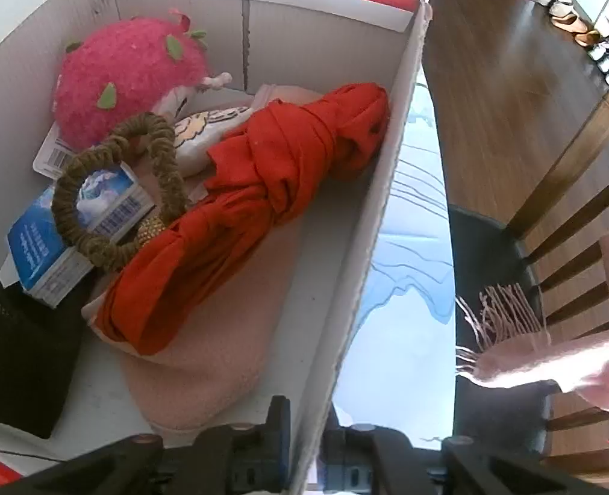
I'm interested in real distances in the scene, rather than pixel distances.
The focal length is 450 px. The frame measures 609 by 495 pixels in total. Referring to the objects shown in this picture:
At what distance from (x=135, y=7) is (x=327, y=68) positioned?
0.135 m

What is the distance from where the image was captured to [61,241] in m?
0.179

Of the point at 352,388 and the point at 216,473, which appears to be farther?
the point at 352,388

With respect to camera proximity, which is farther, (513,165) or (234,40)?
(513,165)

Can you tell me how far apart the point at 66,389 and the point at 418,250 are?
0.683 ft

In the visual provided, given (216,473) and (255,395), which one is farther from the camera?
(255,395)

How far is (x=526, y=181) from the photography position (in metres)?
1.274

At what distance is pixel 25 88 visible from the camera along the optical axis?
0.207 meters

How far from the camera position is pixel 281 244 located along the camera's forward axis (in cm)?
21.9

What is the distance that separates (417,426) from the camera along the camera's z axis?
0.696 feet

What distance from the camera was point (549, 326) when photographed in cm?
56.5

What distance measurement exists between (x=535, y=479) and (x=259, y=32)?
268 mm

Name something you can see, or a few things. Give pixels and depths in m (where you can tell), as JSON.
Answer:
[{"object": "pink plush strawberry", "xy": [120, 71]}, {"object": "blue-and-white pack", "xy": [41, 245]}, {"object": "brown scrunchie", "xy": [114, 192]}, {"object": "knotted red cloth", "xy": [277, 174]}, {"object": "wooden chair", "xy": [584, 180]}, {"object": "pink cloth", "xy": [205, 361], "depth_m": 0.189}]

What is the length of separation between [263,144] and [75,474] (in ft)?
0.498

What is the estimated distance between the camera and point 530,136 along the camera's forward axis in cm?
138.7

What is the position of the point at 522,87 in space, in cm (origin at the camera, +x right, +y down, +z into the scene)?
(84.6, -65.1, 153.7)

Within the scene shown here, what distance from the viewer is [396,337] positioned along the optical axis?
235 mm

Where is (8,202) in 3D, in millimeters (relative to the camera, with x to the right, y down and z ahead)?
(-169, -30, 216)
